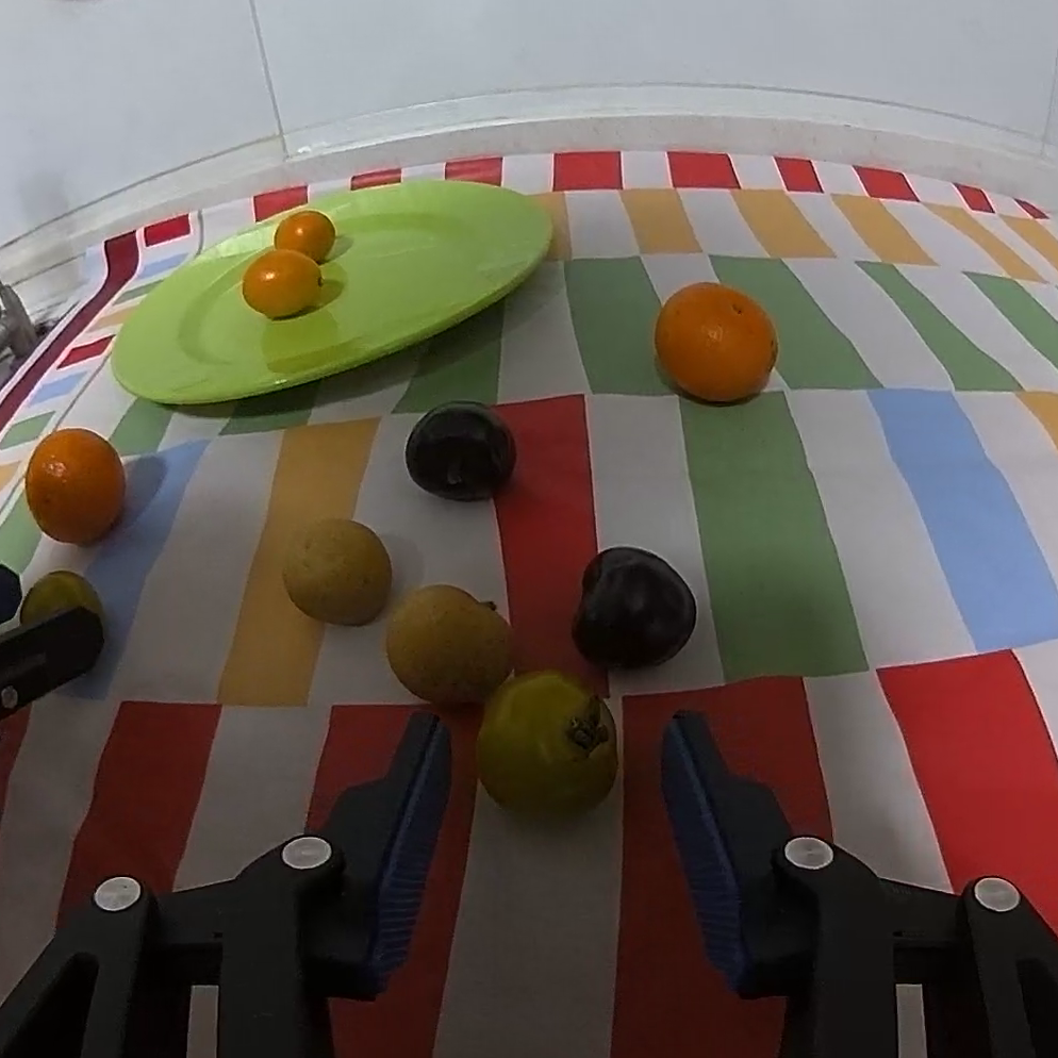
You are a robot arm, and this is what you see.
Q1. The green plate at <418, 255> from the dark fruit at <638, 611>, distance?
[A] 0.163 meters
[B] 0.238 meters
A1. [B] 0.238 meters

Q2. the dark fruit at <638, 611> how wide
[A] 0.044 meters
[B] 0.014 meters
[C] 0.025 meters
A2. [C] 0.025 meters

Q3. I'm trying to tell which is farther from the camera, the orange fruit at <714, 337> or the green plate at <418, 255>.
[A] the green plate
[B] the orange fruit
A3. [A] the green plate

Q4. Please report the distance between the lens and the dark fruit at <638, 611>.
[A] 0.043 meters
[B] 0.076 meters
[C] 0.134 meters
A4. [C] 0.134 meters

